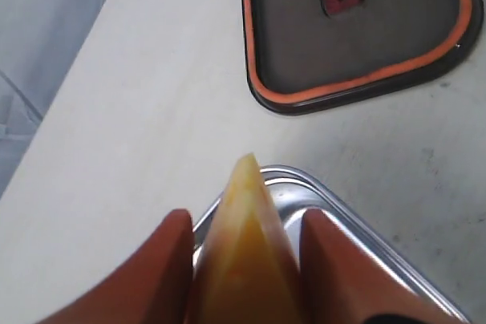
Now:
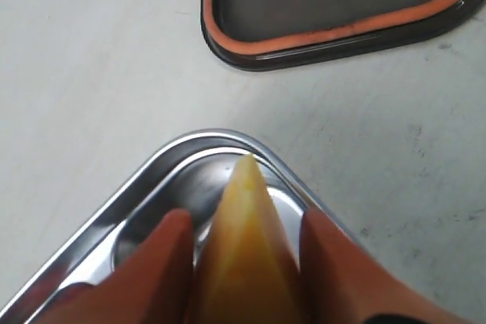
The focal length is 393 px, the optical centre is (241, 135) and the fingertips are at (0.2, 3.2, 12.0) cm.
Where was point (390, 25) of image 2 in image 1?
[397, 73]
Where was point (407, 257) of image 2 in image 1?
[431, 255]
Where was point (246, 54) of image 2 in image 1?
[285, 103]
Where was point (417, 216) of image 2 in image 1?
[437, 222]
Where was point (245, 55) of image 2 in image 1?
[285, 104]
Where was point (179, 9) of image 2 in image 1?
[228, 70]
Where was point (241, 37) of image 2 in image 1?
[280, 90]
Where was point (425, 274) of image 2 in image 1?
[447, 268]
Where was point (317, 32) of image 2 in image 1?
[340, 83]
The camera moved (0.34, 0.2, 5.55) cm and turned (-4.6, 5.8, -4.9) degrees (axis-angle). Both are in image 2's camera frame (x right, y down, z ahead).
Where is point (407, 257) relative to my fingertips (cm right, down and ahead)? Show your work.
Match in image 1: (431, 255)
Lens distortion: small
With the camera's turn undone = (431, 255) rotated by (4.6, -5.8, 4.9) degrees = (372, 230)
Parallax in x = 372 − 407 = -35 px
Pixels from centre = 372 − 241 = 131 px
Depth = (focal length × move right − pixels from centre × move ahead) ÷ parallax = (393 × 0.34 − 131 × 5.55) ÷ (-35) = (133.62 − 727.05) ÷ (-35) = -593.43 ÷ (-35) = 17.0 cm
Right of the camera ≈ 7.0 cm
Down from the camera ≈ 5.1 cm
From the fingertips = (right, down, depth) − fingertips = (7.0, 5.1, 17.0) − (0.2, 3.2, 12.0) = (6.8, 1.9, 5.0) cm
If I closed now, would that point be between the fingertips? no
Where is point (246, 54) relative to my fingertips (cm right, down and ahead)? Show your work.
Match in image 1: (285, 103)
Lens distortion: small
With the camera's turn undone = (285, 103) rotated by (4.6, -5.8, 4.9) degrees = (249, 73)
Parallax in y = 73 − 54 = 19 px
Pixels from centre = 73 − 135 = -62 px
Depth = (focal length × move down − pixels from centre × move ahead) ÷ parallax = (393 × 0.2 − (-62) × 5.55) ÷ 19 = (78.6 − (-344.1)) ÷ 19 = 422.7 ÷ 19 = 22.2 cm
Right of the camera = (x − centre x) × depth ÷ focal length = (246 − 241) × 22.2 ÷ 393 = 0.3 cm
Down from the camera = (y − centre y) × depth ÷ focal length = (54 − 135) × 22.2 ÷ 393 = -4.6 cm
From the fingertips = (right, down, depth) − fingertips = (0.3, -4.6, 22.2) − (0.2, 3.2, 12.0) = (0.1, -7.8, 10.2) cm
If I closed now, would that point be between the fingertips? no
